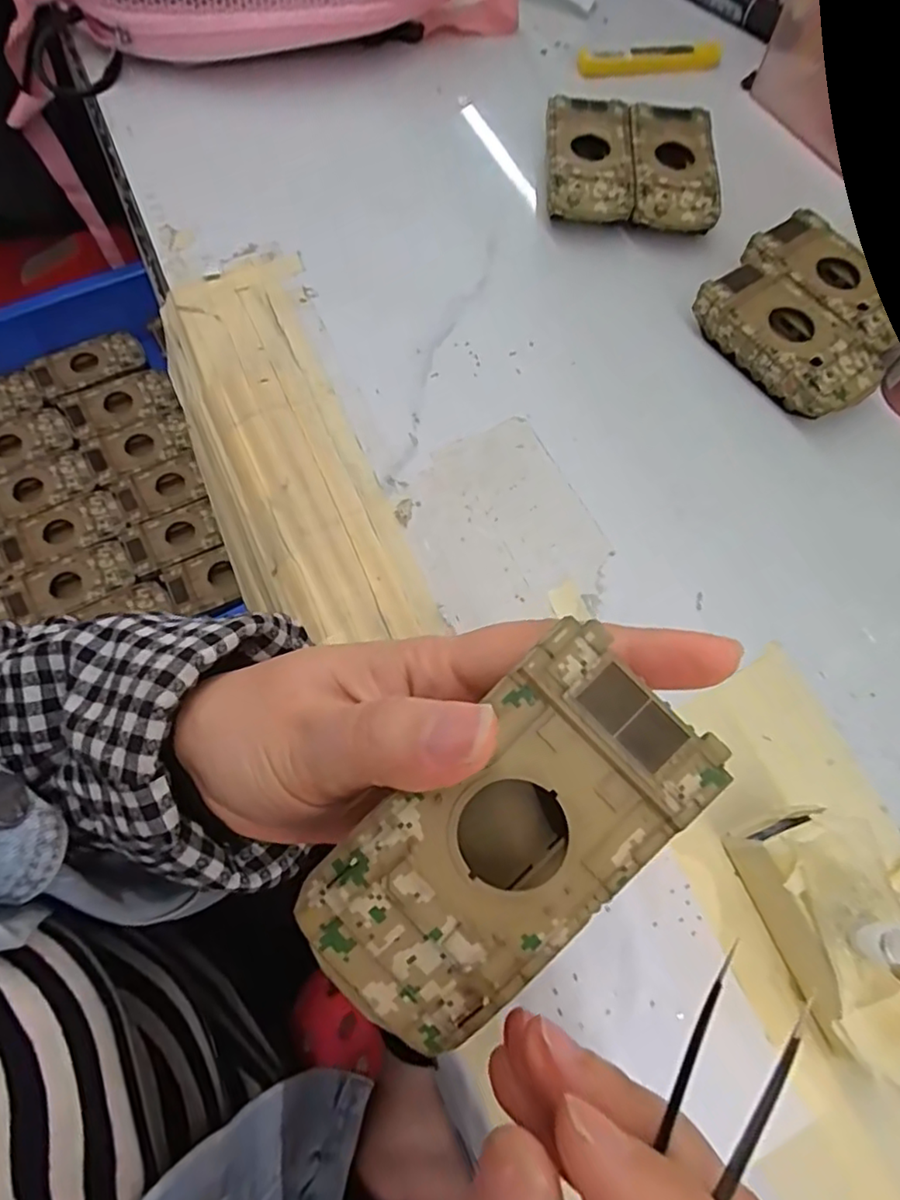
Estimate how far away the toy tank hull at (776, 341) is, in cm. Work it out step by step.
Opposite edges: (716, 279), (856, 405)
Real span across the line of sight ≈ 10.1 cm
Span in pixels = sqrt((856 - 716)^2 + (405 - 279)^2) = 188 px
Focal length ≈ 610 px
Depth = focal length * real span / span in pixels = 610 * 10.1 / 188 = 32.8 cm
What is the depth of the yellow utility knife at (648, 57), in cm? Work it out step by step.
Opposite edges: (576, 65), (721, 55)
Real span across the line of sight ≈ 10.3 cm
Span in pixels = sqrt((721 - 576)^2 + (65 - 55)^2) = 145 px
Depth = focal length * real span / span in pixels = 610 * 10.3 / 145 = 43.3 cm
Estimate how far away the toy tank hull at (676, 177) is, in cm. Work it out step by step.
Opposite edges: (675, 107), (675, 233)
Real span across the line of sight ≈ 7.7 cm
Span in pixels = 233 - 107 = 126 px
Depth = focal length * real span / span in pixels = 610 * 7.7 / 126 = 37.3 cm
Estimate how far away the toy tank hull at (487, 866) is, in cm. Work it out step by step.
Opposite edges: (346, 998), (653, 691)
Real span across the line of sight ≈ 10.2 cm
Span in pixels = sqrt((653 - 346)^2 + (998 - 691)^2) = 434 px
Depth = focal length * real span / span in pixels = 610 * 10.2 / 434 = 14.3 cm
